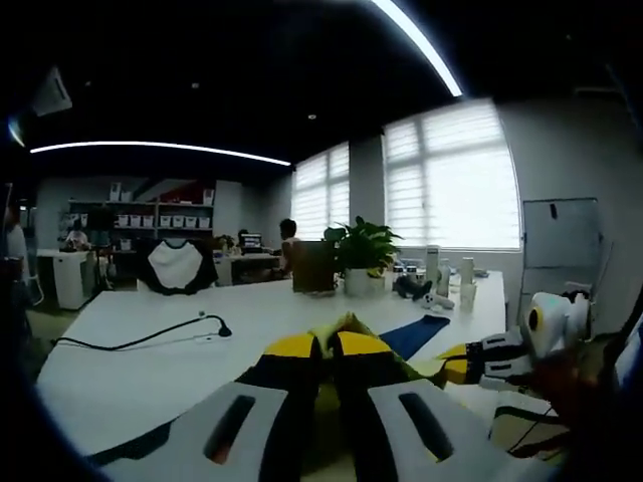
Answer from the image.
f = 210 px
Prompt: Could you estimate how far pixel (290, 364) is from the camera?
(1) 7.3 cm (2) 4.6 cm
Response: (1) 7.3 cm

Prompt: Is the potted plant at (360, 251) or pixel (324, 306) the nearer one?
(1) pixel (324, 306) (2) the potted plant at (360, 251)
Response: (1) pixel (324, 306)

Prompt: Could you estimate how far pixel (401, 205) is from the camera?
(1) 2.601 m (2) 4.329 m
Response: (1) 2.601 m

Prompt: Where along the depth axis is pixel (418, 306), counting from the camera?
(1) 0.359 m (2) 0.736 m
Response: (2) 0.736 m

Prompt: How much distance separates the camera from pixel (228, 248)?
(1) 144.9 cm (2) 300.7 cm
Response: (2) 300.7 cm

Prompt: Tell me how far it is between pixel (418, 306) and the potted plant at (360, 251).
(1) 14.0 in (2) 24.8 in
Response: (1) 14.0 in

